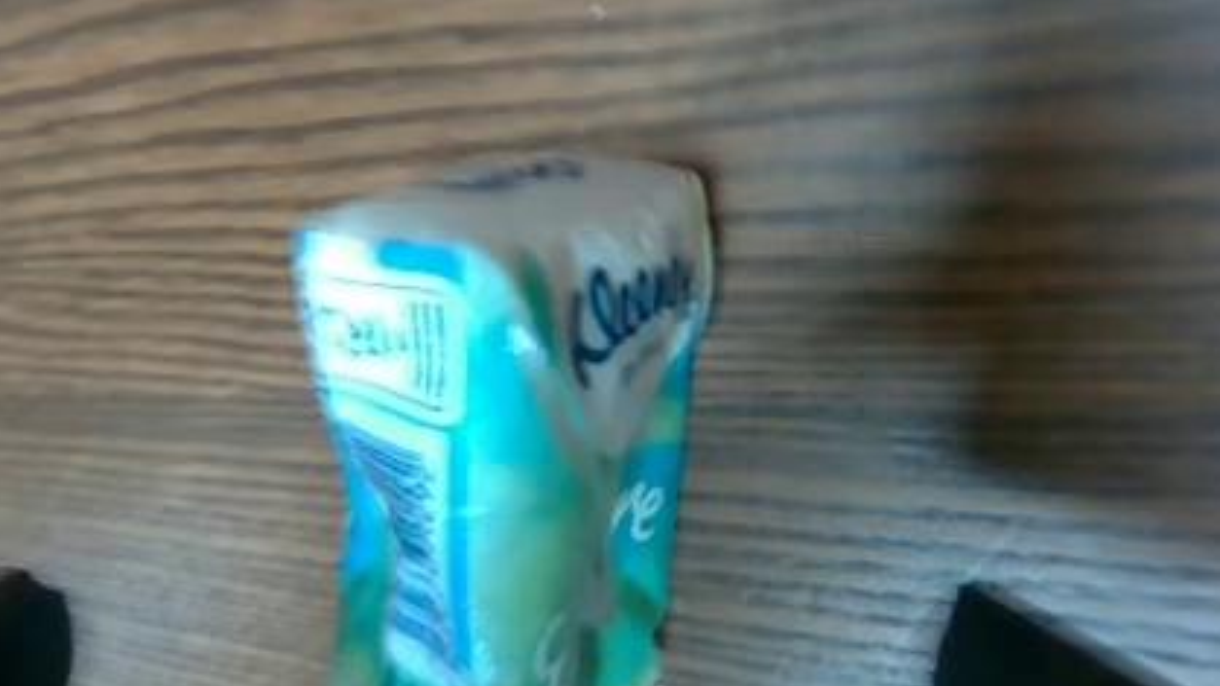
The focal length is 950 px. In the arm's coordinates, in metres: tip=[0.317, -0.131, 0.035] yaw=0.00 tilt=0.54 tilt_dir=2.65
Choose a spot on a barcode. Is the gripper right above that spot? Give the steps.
Barcode: at (395, 468)
Spot straight below the gripper: (484, 626)
Error right in the image ≈ -0.005 m
Error up in the image ≈ 0.019 m
Image right, in the arm's axes = (cos(yaw), sin(yaw)) = (cos(0.00), sin(0.00)) = (1.000, 0.000)
Image up, in the arm's axes = (-sin(yaw), cos(yaw)) = (0.000, 1.000)
Move = error right · image right + error up · image up = -0.005 · (1.000, 0.000) + 0.019 · (0.000, 1.000) = (-0.005, 0.019) m
New position = tip + move = (0.317, -0.131) + (-0.005, 0.019) = (0.312, -0.112) m
Distance to move = √((-0.005)² + 0.019²) = 0.01965 m
Lined up (within 0.02 m)? 0.01965 < 0.02, so yes
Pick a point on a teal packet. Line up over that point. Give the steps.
Teal packet: at (500, 284)
Spot straight below the gripper: (484, 626)
Error right in the image ≈ 0.006 m
Error up in the image ≈ 0.037 m
Image right, in the arm's axes = (cos(yaw), sin(yaw)) = (cos(0.00), sin(0.00)) = (1.000, 0.000)
Image up, in the arm's axes = (-sin(yaw), cos(yaw)) = (0.000, 1.000)
Move = error right · image right + error up · image up = 0.006 · (1.000, 0.000) + 0.037 · (0.000, 1.000) = (0.006, 0.037) m
New position = tip + move = (0.317, -0.131) + (0.006, 0.037) = (0.323, -0.094) m
Distance to move = √(0.006² + 0.037²) = 0.037 m
Already lined up (within 0.02 m)? 0.037 ≥ 0.02, so no
